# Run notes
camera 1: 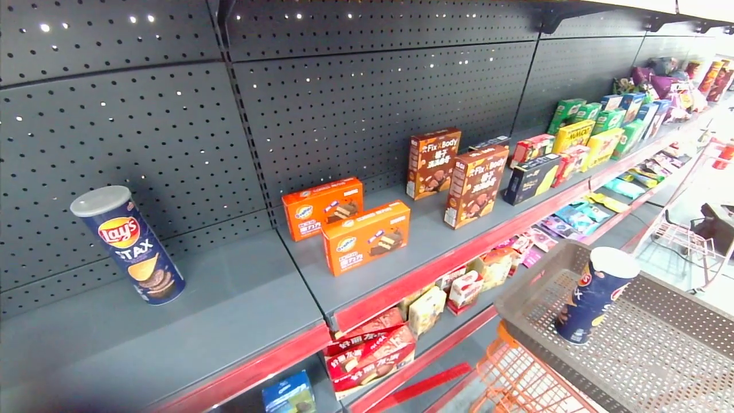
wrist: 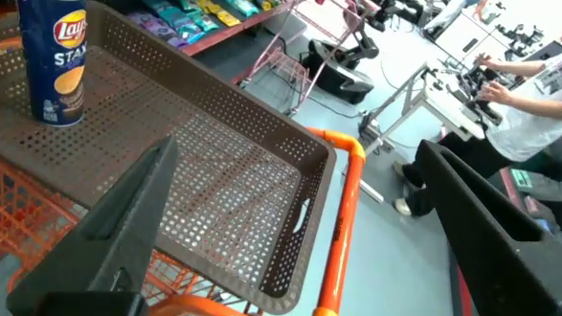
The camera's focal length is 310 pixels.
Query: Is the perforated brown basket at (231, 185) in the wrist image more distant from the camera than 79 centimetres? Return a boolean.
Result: False
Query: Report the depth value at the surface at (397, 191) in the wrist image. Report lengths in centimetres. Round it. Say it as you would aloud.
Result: Two hundred eleven centimetres
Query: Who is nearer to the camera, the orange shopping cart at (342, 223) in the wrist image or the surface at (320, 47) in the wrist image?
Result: The orange shopping cart at (342, 223) in the wrist image
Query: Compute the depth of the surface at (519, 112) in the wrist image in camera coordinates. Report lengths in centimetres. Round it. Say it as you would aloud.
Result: One hundred forty-five centimetres
